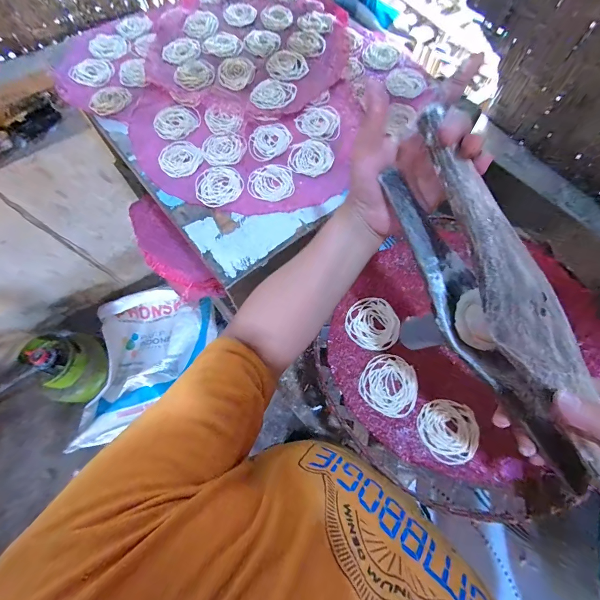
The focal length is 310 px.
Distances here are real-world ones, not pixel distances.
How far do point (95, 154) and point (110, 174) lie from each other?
0.253ft

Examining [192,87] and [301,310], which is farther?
[192,87]

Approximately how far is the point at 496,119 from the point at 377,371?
675 mm

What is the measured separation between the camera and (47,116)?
81.9cm

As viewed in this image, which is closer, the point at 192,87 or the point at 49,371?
the point at 192,87

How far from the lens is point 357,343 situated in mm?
415

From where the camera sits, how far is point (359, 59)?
0.57 meters

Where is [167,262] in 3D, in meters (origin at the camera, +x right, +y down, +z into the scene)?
(-0.283, -0.081, 0.670)

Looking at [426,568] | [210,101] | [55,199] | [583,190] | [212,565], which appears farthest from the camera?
[55,199]

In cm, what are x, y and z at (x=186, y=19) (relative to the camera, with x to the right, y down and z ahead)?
(-21.9, -54.4, 60.5)

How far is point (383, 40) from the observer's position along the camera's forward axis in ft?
1.98

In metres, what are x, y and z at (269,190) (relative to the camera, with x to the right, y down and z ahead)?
(-0.046, -0.166, 0.471)

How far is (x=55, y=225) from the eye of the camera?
961 millimetres

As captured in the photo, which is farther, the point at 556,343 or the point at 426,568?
the point at 426,568

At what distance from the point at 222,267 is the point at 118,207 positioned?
838mm

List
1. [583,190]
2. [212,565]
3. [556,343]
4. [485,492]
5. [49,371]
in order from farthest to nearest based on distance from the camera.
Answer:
[49,371], [583,190], [485,492], [556,343], [212,565]

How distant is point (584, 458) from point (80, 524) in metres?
0.32

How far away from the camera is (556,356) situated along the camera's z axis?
212 mm

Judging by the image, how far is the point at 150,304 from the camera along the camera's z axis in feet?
4.56

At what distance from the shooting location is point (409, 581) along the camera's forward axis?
0.776ft

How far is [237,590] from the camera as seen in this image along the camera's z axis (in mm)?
172

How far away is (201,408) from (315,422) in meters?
0.37

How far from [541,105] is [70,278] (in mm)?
1455
